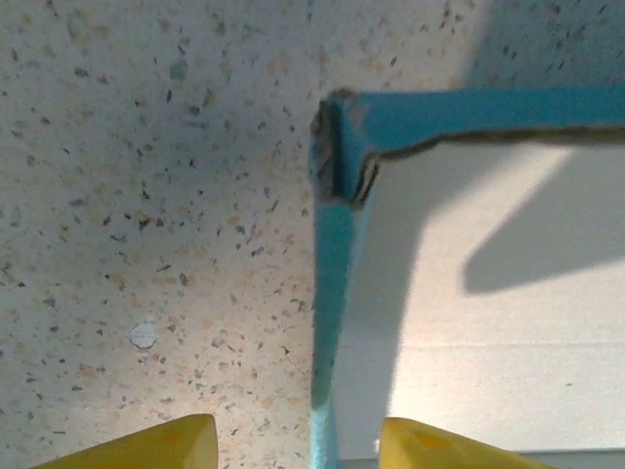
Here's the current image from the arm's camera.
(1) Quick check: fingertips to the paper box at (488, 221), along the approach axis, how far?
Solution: 0.062 metres in the pointing direction.
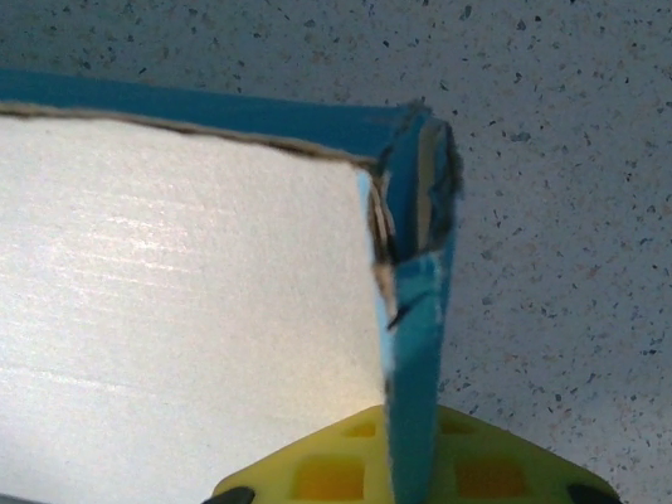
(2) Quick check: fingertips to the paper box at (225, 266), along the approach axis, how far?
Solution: 0.063 metres in the pointing direction.
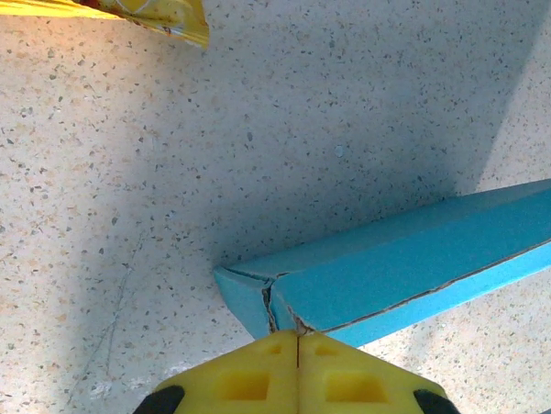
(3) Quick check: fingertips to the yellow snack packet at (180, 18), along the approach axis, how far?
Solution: 0.136 metres in the pointing direction.
